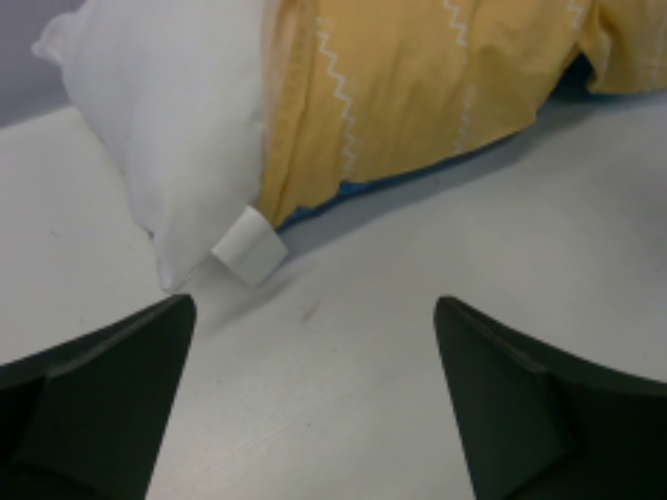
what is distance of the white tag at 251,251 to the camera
About 34.0 centimeters

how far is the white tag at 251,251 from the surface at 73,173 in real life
About 30.6 centimeters

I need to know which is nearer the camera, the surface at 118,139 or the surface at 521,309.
The surface at 118,139

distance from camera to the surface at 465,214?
About 46.8 centimeters

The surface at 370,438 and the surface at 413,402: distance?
About 5.1 centimeters

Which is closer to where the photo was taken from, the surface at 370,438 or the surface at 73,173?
The surface at 370,438

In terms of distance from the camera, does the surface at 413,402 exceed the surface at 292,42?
Yes

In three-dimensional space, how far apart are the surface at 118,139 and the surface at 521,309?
About 41.4 centimeters

